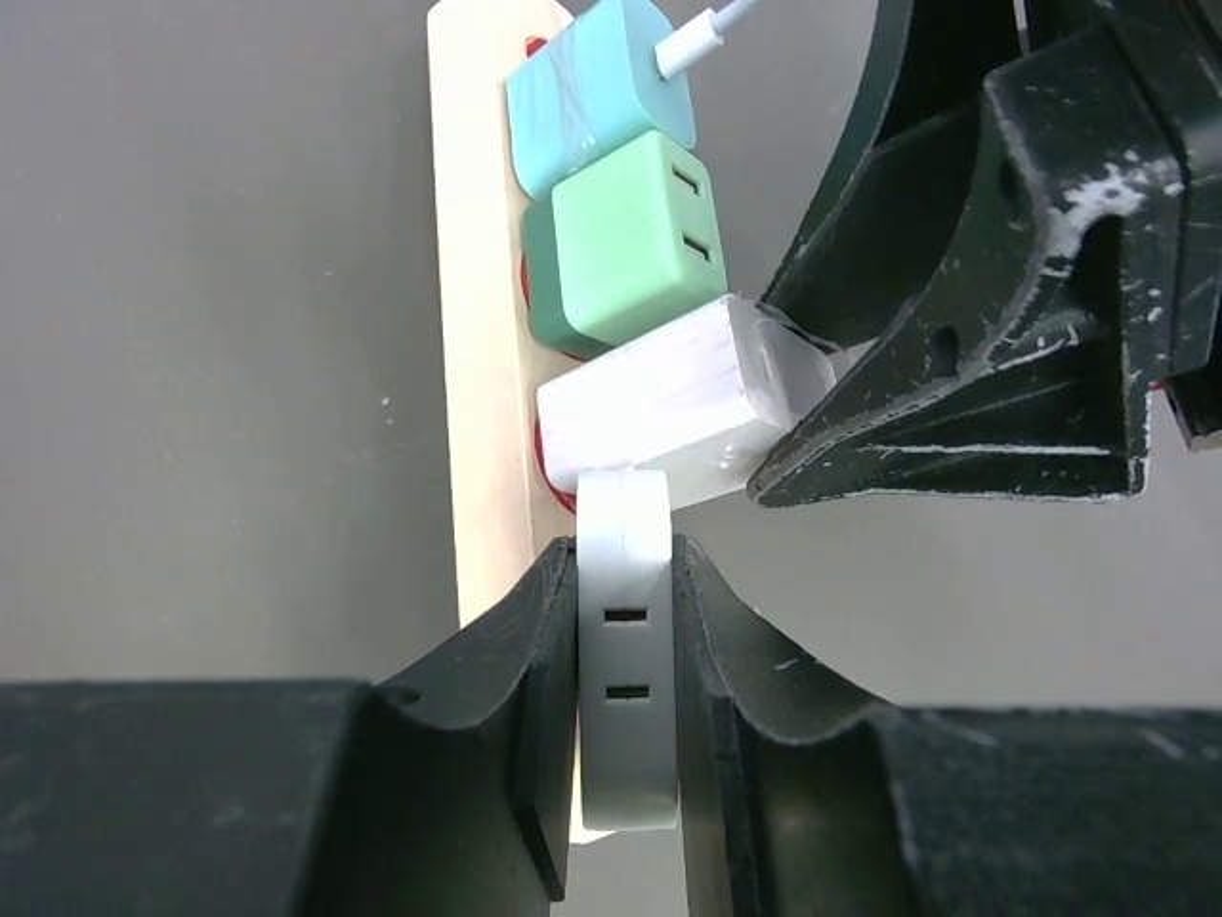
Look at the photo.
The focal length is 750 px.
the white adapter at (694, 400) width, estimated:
42 mm
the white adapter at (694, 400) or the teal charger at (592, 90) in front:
the white adapter
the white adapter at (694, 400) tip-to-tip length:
71 mm
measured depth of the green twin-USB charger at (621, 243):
172 mm
